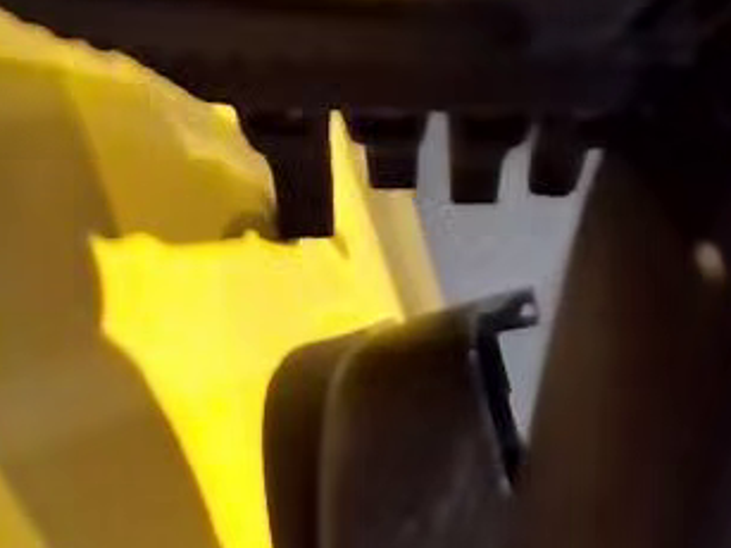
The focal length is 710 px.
From the camera's viewpoint, the farther of the surface at (x=477, y=406) and the surface at (x=413, y=89) is the surface at (x=477, y=406).
The range from the camera to the surface at (x=279, y=198) is 12 centimeters.
The z-distance from the camera to the surface at (x=501, y=494) is 10 centimeters.
The distance from the camera to the surface at (x=170, y=41) is 6 centimeters.
The camera's distance to the surface at (x=294, y=203) comes out to 13 centimeters.
Looking through the camera, the surface at (x=503, y=384) is about 11 centimeters away.
The distance from the surface at (x=279, y=198) to the surface at (x=170, y=41) is 6 centimeters.
